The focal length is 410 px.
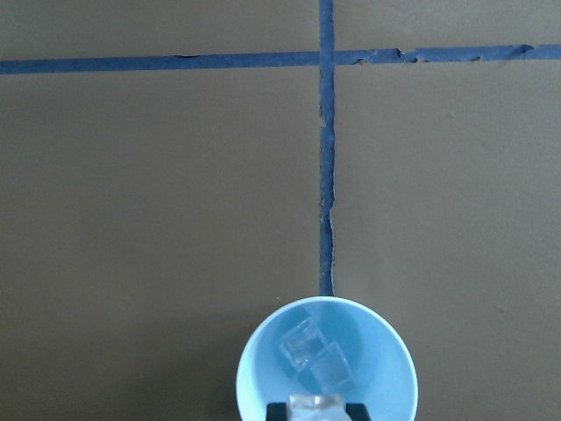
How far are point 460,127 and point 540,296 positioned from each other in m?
0.115

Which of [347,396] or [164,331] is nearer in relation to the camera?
[347,396]

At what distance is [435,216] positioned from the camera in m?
0.257

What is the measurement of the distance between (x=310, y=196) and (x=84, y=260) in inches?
6.19

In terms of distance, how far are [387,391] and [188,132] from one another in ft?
0.649

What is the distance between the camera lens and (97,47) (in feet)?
0.931

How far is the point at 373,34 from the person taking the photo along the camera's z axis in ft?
0.886

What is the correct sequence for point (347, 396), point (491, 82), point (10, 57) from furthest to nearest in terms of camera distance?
point (10, 57) → point (491, 82) → point (347, 396)

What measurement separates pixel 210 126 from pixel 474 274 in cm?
19.5

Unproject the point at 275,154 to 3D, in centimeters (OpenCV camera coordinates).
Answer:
(-0.4, -3.6, 26.8)

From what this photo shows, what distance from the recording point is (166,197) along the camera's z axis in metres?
0.271

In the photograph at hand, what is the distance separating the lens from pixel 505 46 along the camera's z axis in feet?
0.863

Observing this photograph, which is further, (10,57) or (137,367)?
(10,57)

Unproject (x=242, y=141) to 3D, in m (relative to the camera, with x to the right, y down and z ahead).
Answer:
(-0.026, -0.045, 0.271)

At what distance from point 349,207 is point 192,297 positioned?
11.8 centimetres

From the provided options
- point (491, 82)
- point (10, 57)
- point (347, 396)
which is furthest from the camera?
point (10, 57)

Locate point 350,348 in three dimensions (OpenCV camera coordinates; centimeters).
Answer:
(4.2, 8.5, 24.6)

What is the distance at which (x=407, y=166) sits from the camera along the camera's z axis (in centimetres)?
26.1

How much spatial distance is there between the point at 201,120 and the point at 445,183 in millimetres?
166

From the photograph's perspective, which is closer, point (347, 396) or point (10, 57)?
point (347, 396)

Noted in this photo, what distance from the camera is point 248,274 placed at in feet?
0.862

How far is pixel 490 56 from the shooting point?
26.3 centimetres

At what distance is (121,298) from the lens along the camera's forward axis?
0.877 ft
